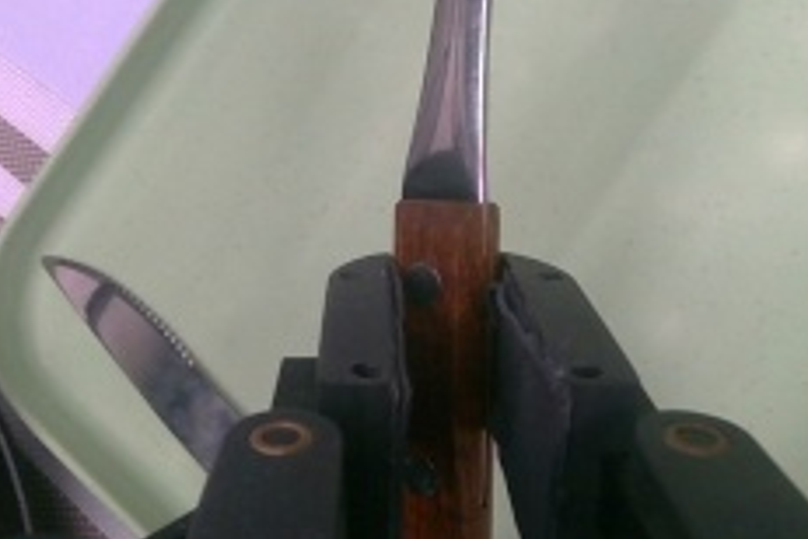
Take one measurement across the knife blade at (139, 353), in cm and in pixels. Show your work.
Actual span ≈ 1.6 cm
Edge pixels: (121, 369), (168, 328)
Span in pixels = √((168 − 121)² + (369 − 328)²) = 62 px
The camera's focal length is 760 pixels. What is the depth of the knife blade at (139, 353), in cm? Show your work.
Depth = focal length × actual span ÷ span in pixels = 760 × 1.6 ÷ 62 = 19.6 cm
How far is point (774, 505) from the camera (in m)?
0.06
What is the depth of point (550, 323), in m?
0.09
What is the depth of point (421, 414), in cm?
9.4
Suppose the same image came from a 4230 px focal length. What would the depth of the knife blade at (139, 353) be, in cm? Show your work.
Depth = focal length × actual span ÷ span in pixels = 4230 × 1.6 ÷ 62 = 109.2 cm
